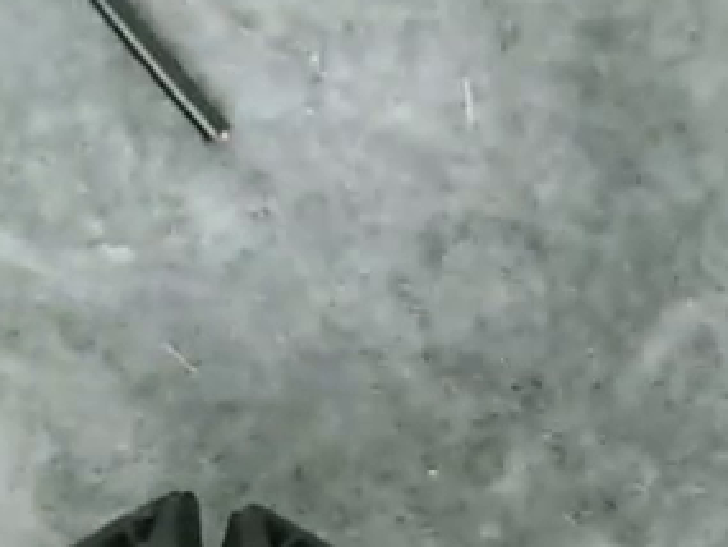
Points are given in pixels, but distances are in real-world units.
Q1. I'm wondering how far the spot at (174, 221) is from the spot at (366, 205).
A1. 2.3 centimetres.

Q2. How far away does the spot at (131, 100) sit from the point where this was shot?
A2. 13.7 centimetres.

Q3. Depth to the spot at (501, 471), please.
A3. 14.0 centimetres.

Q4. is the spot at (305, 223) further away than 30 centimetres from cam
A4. No.

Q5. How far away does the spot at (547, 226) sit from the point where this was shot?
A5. 14.4 centimetres.

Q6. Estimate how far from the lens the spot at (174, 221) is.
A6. 13.6 centimetres.

